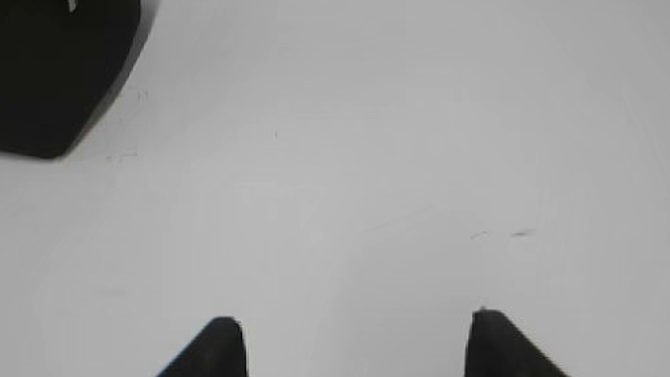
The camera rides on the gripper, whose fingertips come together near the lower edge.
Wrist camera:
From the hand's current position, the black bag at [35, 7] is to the left.
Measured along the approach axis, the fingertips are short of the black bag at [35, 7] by 10.1 inches.
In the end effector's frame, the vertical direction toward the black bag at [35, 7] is up.
